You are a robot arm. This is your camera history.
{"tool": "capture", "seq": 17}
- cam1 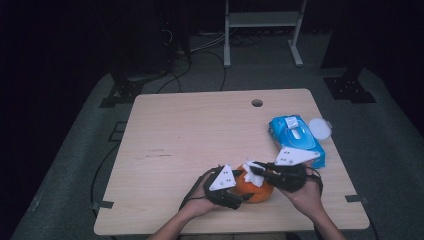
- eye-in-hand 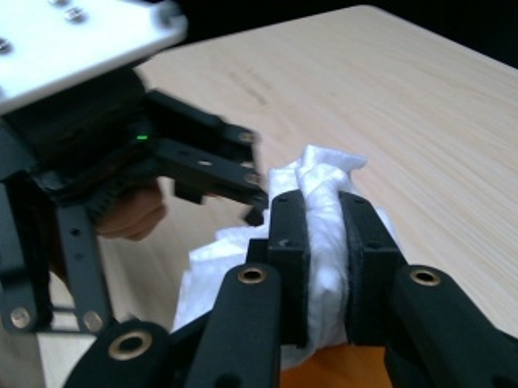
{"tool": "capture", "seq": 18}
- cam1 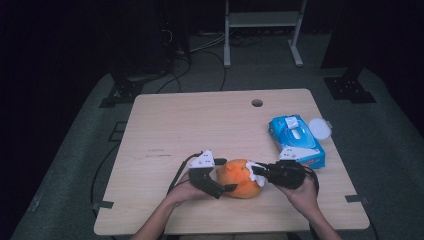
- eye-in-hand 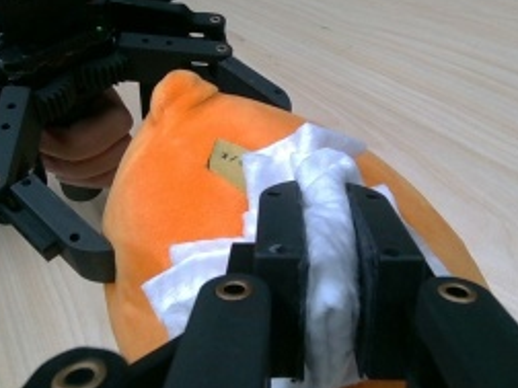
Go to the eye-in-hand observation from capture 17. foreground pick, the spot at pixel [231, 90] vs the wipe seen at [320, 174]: The wipe seen at [320, 174]
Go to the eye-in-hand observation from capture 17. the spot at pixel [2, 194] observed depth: 0.135 m
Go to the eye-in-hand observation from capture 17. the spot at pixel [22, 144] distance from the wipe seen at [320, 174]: 0.107 m
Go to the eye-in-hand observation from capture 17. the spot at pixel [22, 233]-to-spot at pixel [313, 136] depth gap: 0.231 m
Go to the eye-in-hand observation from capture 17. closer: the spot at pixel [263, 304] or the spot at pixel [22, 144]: The spot at pixel [263, 304]
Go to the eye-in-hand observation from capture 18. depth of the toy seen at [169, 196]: 0.128 m
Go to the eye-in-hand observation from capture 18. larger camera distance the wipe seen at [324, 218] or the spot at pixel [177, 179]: The spot at pixel [177, 179]
